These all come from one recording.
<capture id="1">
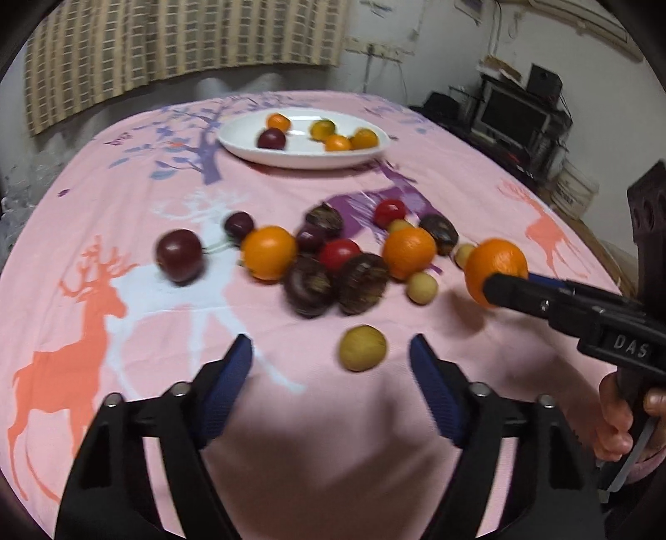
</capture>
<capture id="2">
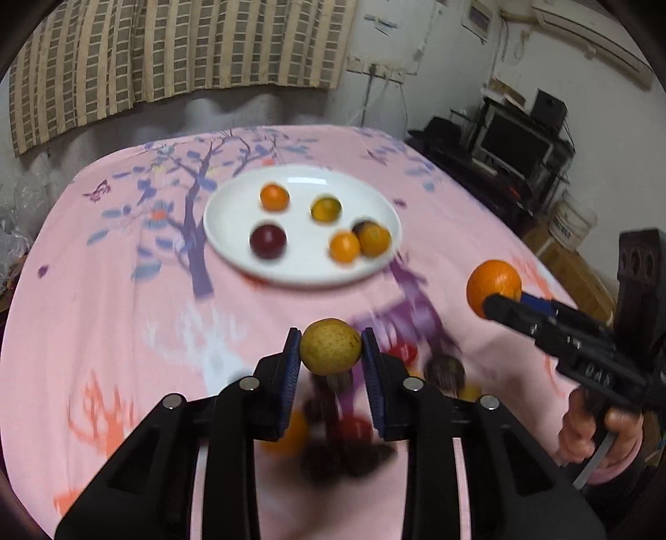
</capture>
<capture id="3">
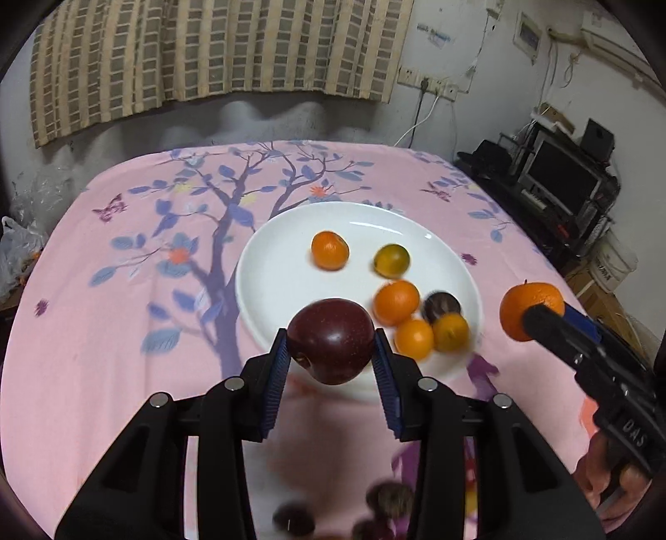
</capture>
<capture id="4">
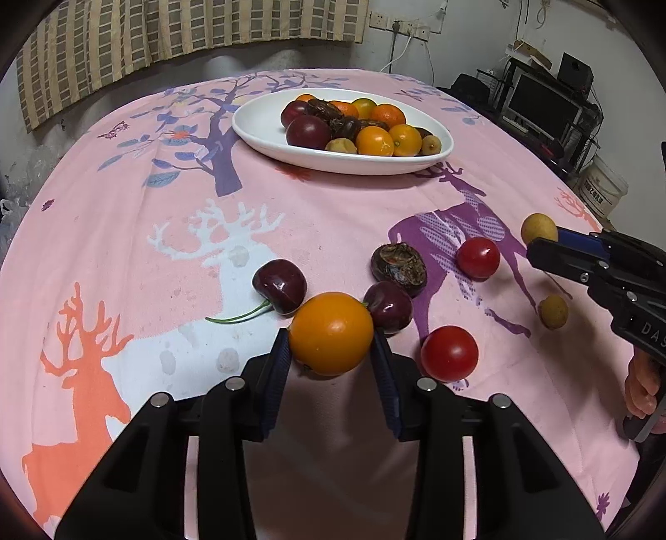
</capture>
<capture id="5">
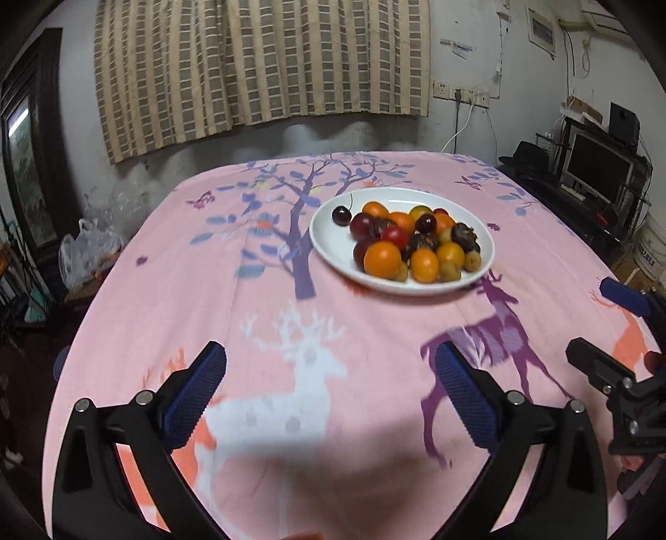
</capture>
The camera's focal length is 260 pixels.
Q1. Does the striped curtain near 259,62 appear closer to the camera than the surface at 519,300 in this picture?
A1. No.

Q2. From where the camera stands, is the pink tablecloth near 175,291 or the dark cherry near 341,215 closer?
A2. pink tablecloth

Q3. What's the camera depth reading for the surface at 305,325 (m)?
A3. 0.254

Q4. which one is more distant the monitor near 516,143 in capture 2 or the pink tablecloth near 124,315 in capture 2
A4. monitor

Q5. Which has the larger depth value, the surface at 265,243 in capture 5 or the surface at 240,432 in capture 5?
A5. surface at 265,243 in capture 5

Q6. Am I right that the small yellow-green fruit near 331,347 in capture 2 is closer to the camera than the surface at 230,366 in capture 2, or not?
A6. Yes.

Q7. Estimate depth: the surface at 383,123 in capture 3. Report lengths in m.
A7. 0.947

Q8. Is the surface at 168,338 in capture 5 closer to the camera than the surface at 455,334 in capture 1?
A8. No.

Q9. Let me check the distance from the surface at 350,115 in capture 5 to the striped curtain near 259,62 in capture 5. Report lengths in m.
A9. 0.450

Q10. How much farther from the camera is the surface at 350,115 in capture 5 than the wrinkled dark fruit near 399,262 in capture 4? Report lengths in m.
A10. 0.789

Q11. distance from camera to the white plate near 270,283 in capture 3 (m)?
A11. 0.251

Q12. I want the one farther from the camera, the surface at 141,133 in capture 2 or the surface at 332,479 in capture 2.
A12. surface at 141,133 in capture 2

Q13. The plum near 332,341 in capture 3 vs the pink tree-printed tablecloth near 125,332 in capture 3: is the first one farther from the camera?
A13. No.

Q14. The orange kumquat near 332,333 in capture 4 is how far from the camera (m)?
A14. 0.101

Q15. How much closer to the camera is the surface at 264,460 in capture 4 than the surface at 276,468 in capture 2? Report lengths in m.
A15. 0.058

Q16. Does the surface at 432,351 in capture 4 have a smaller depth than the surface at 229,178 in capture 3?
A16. Yes.

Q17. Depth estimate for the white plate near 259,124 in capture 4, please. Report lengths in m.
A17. 0.257

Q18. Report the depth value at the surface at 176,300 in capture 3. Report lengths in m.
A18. 0.225

